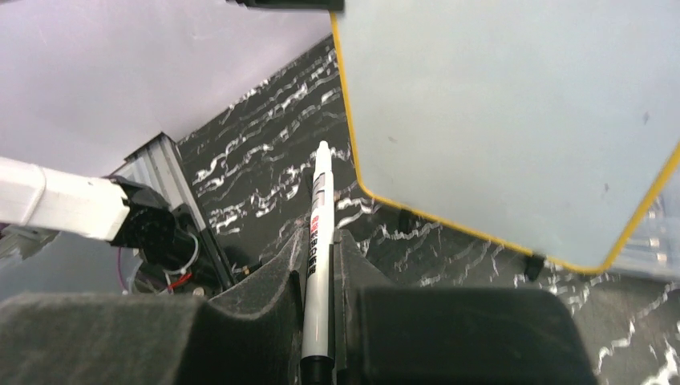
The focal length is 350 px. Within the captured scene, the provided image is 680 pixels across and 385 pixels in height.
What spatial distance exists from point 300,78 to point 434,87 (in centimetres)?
41.7

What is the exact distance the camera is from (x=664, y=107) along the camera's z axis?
21.6 cm

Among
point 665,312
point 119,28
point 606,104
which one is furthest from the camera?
point 119,28

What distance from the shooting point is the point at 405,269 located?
1.372 feet

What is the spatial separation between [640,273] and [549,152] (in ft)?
0.573

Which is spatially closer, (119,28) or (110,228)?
(110,228)

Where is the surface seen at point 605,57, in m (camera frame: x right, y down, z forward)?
(0.172, -0.090, 0.223)

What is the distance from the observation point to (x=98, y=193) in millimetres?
382

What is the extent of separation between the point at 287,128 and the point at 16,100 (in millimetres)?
428

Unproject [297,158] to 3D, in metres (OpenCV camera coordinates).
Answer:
(-0.069, -0.061, 0.563)

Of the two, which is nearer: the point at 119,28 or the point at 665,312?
the point at 665,312

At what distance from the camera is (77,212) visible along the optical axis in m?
0.365

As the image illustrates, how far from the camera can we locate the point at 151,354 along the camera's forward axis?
0.030 metres

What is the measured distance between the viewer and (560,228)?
306mm

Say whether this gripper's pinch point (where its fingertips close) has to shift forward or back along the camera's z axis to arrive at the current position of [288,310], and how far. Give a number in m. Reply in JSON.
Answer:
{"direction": "back", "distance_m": 0.070}

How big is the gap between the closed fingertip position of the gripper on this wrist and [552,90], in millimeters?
213

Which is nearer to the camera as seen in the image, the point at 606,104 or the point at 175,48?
the point at 606,104

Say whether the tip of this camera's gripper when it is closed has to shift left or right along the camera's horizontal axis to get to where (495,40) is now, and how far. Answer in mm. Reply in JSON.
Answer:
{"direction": "right", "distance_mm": 122}

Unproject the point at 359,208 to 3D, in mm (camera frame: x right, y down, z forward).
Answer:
(26, 18, 479)

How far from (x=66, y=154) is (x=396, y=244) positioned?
62.6 cm

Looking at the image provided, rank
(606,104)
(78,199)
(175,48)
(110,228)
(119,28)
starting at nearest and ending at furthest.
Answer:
(606,104) → (78,199) → (110,228) → (119,28) → (175,48)

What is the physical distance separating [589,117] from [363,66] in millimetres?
187

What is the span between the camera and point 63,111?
1.935ft

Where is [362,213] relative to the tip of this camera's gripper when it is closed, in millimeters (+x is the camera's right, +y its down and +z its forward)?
(37, 6, 325)

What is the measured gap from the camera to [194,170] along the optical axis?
24.82 inches

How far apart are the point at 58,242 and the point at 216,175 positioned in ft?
1.133

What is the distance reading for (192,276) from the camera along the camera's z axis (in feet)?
1.647
